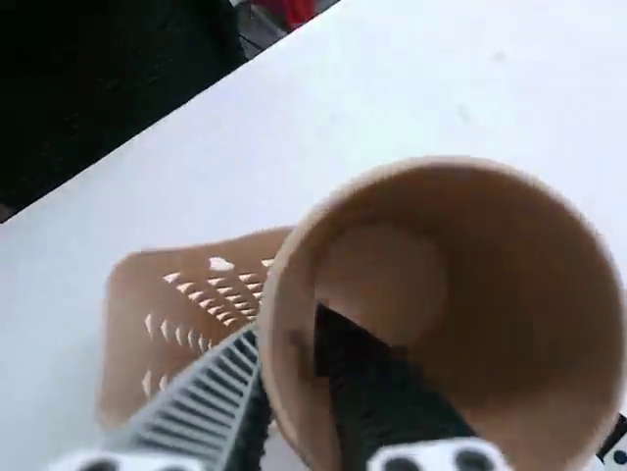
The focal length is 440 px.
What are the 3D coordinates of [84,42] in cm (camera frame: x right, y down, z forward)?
(-28.0, -23.7, 54.2)

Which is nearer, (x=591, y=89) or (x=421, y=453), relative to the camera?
(x=421, y=453)

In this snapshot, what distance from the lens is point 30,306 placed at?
14.17 inches

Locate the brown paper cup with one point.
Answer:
(460, 294)

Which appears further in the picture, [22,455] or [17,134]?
[17,134]

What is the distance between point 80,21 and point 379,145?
40.1 cm

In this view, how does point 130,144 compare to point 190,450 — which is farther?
point 130,144

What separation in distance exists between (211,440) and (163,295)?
142 millimetres

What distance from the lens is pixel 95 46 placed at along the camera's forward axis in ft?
1.818

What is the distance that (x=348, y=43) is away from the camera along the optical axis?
1.350ft

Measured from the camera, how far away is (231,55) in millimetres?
705

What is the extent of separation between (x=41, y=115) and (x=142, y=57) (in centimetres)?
15.1

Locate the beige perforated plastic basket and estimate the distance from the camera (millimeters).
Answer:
(168, 324), 221 millimeters

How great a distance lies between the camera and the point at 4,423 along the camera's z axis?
1.075ft

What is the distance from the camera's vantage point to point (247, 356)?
0.109m

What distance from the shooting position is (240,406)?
0.091 m

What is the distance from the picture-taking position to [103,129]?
24.88 inches

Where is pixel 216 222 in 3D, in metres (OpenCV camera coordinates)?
(-0.081, -0.013, 0.363)
